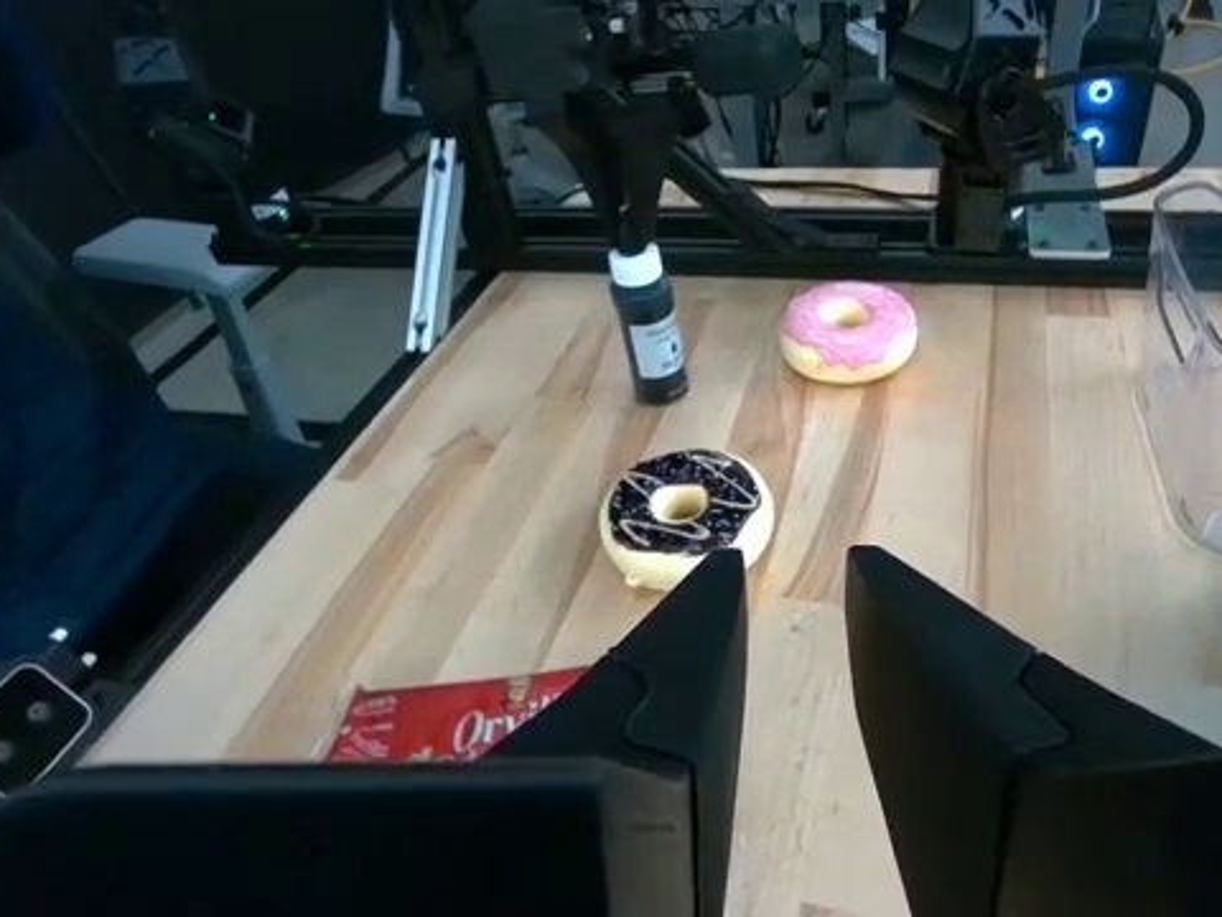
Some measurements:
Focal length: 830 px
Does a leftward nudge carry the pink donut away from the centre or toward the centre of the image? toward the centre
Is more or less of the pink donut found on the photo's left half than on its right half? less
